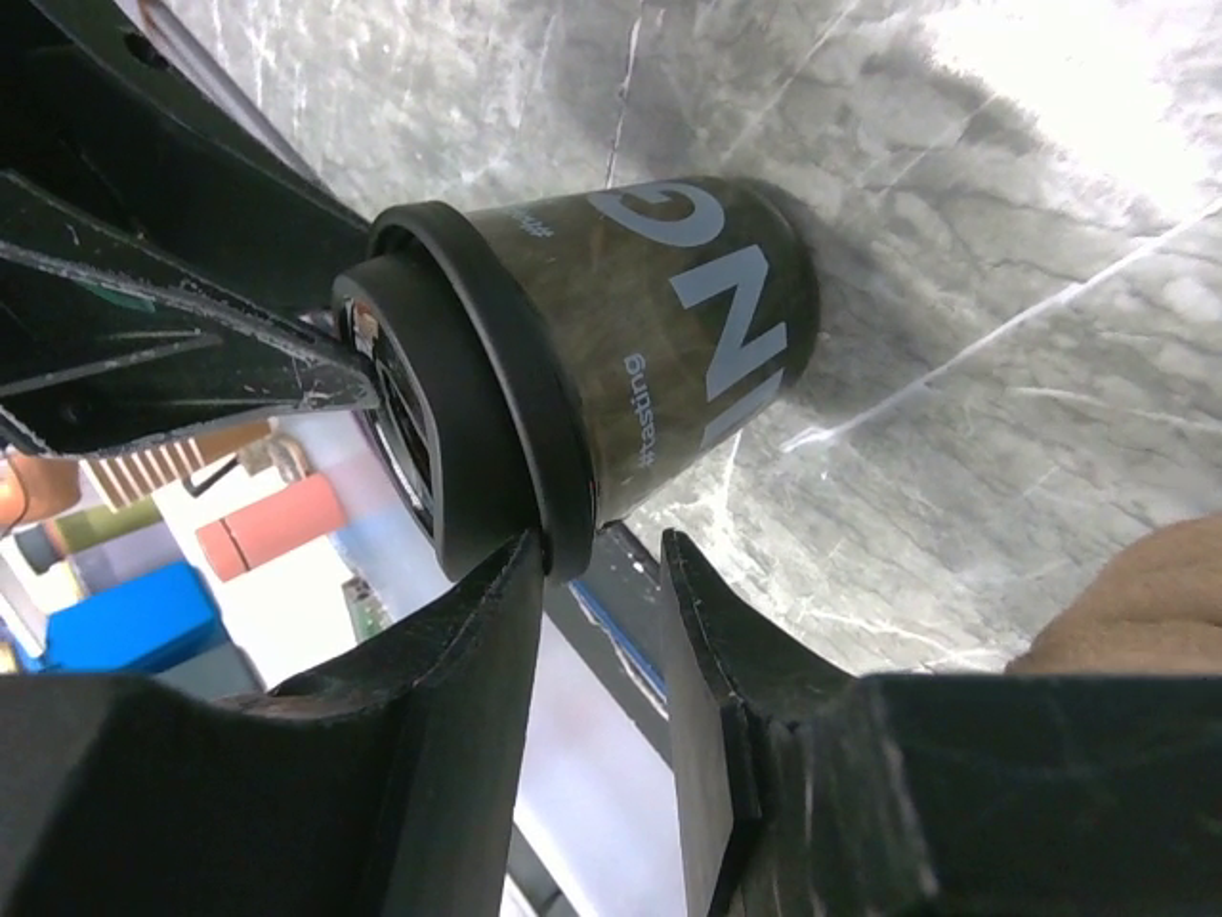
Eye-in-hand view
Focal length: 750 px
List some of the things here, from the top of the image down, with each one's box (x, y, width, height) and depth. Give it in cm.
- red cylinder: [197, 474, 151, 107]; 73.6 cm
- brown plush toy: [1008, 514, 214, 160]; 9.7 cm
- blue box: [42, 562, 185, 110]; 230.0 cm

